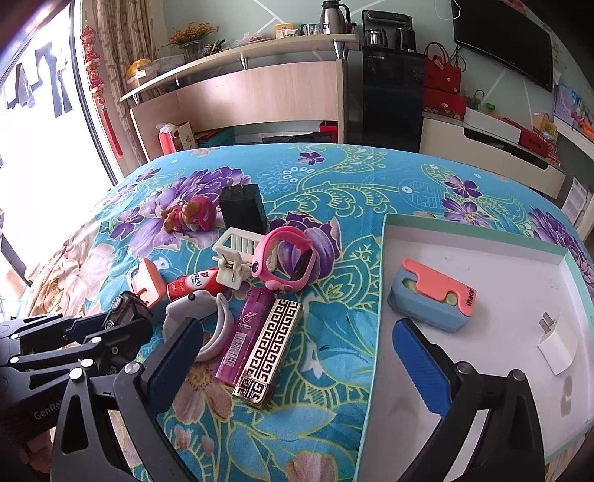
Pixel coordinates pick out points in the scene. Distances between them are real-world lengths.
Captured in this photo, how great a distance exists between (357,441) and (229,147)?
1.718ft

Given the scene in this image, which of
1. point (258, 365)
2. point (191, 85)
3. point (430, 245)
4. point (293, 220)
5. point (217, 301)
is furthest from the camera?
point (191, 85)

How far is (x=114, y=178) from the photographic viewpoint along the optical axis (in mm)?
1177

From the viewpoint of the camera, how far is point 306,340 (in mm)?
157

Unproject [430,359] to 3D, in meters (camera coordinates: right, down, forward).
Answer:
(0.054, 0.042, 0.073)

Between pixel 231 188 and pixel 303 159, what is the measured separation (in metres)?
0.17

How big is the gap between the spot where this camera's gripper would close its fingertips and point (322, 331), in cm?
4.1

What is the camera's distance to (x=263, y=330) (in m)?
0.15

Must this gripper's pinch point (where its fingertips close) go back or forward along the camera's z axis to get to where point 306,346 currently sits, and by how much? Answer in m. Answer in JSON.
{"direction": "forward", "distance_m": 0.024}

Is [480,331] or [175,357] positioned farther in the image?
[480,331]

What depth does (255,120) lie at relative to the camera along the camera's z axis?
1328mm

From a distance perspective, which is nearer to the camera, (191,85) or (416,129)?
(416,129)

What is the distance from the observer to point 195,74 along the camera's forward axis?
4.075ft

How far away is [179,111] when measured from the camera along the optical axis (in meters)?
1.28

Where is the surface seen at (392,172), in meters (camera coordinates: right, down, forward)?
(0.142, -0.121, 0.298)

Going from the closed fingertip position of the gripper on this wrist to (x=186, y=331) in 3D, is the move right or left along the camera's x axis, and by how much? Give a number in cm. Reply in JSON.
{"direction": "left", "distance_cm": 5.2}

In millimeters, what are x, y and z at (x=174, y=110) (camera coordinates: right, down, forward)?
(-882, -1049, 1231)

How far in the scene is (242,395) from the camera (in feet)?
0.39

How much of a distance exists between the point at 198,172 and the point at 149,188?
10.7 cm

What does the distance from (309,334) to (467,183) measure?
332 millimetres

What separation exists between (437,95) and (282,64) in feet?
3.08

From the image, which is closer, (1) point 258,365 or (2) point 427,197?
(1) point 258,365

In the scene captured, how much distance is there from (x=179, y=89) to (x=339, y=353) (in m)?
1.88

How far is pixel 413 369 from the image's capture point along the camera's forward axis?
0.08 m

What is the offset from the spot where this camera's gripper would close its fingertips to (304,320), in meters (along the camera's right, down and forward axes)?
(0.005, 0.014, 0.040)

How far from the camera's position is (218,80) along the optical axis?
44.15 inches

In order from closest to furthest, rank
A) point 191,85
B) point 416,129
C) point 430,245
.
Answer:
point 430,245
point 416,129
point 191,85
